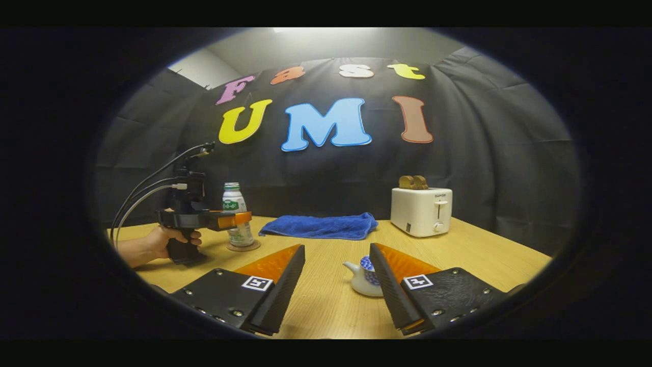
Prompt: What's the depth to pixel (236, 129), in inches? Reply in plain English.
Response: Measured from the camera, pixel (236, 129) is 26.1 in away.

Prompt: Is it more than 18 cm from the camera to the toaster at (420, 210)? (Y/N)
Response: Y.

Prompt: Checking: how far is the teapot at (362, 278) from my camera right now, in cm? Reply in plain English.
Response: From where the picture was taken, the teapot at (362, 278) is about 16.9 cm away.

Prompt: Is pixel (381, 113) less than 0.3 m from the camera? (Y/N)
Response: N.

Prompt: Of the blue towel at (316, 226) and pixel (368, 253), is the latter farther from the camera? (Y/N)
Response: N.

